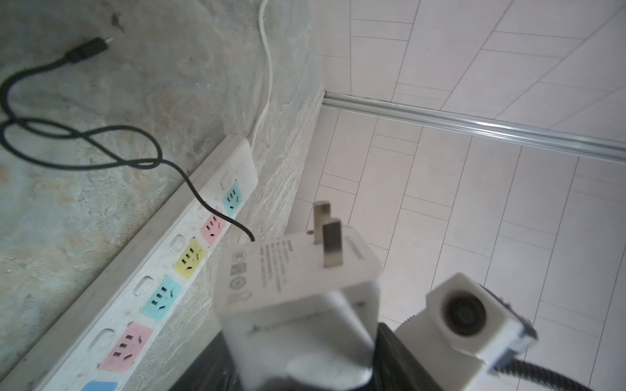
Determine the left-right offset of the power strip at pixel (190, 257) from the fingertips.
(a) left by 125 millimetres (b) right by 125 millimetres
(a)

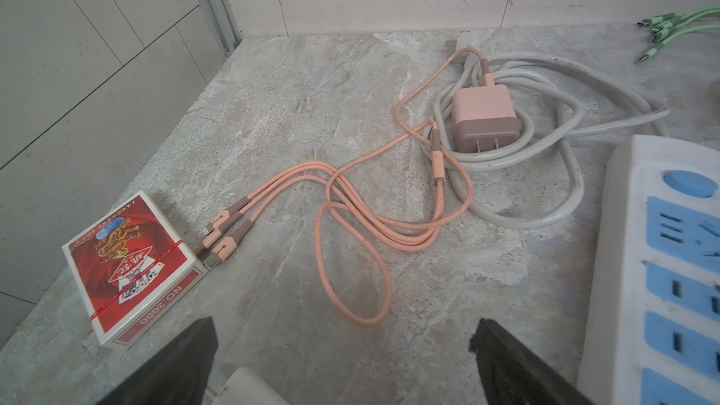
Determine the left-right offset of the card pack at pixel (134, 275) from the fingertips.
(a) right by 132 millimetres (b) left by 132 millimetres
(b)

